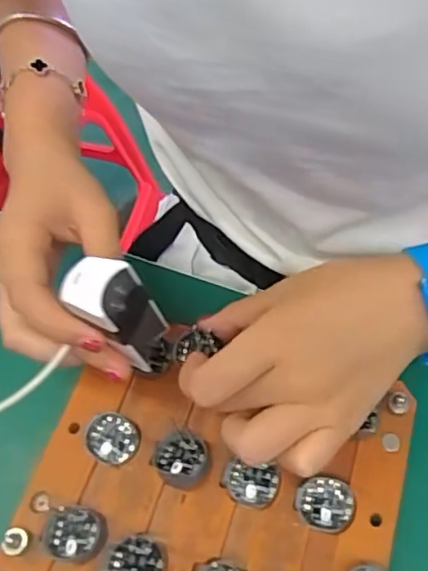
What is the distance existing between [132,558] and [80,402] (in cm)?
9.1

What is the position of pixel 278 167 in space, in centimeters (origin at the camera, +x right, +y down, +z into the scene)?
(2.9, -5.2, 25.2)

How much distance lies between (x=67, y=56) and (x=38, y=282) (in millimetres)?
180

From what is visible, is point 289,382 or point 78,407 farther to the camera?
point 78,407

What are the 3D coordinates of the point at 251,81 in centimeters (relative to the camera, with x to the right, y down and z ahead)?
(1.4, -7.6, 21.4)

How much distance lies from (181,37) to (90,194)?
12.8 cm

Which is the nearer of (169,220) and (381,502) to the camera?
(381,502)

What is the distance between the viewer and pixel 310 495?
0.300 metres

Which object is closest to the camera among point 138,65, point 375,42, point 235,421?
point 375,42

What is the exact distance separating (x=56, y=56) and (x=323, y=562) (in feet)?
1.094

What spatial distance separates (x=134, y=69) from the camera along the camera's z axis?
24.0 centimetres

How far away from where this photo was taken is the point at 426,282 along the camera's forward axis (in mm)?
259

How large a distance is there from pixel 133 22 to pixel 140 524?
24.0 centimetres

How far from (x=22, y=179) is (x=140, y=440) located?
0.158 meters

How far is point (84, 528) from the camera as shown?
0.308 metres

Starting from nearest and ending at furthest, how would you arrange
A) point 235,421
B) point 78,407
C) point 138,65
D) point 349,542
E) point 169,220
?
1. point 138,65
2. point 235,421
3. point 349,542
4. point 78,407
5. point 169,220

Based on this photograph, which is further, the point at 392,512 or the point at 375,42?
the point at 392,512

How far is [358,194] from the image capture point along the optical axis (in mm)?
260

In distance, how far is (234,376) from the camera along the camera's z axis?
0.844 ft

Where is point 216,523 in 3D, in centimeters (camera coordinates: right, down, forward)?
(0.2, 12.2, 30.8)

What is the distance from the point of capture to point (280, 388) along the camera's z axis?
255 millimetres

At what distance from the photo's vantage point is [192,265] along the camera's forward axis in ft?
1.368

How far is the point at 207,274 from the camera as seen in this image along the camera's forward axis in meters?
0.404
